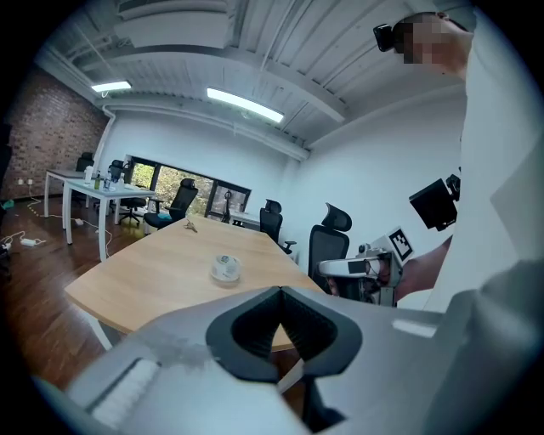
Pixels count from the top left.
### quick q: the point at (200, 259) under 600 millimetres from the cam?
Yes.

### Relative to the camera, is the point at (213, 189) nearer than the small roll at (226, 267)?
No.

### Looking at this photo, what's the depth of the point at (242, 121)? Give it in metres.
2.096 metres.

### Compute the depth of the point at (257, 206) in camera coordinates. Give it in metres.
3.117 metres.

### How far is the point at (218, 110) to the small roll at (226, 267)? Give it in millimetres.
3034 millimetres.

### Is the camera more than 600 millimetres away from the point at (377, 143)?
Yes.

